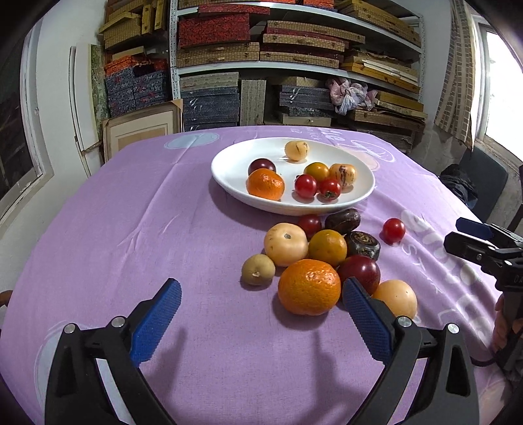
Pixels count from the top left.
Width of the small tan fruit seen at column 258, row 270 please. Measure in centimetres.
2.9 centimetres.
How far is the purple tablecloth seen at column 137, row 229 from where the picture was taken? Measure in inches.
9.3 inches.
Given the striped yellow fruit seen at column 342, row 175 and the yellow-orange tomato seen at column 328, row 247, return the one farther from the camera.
The striped yellow fruit.
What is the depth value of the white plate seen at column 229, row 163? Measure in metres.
0.332 metres.
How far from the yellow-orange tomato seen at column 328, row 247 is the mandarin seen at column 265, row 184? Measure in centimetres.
10.4 centimetres.
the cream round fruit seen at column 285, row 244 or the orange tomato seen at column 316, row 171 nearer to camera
The cream round fruit.
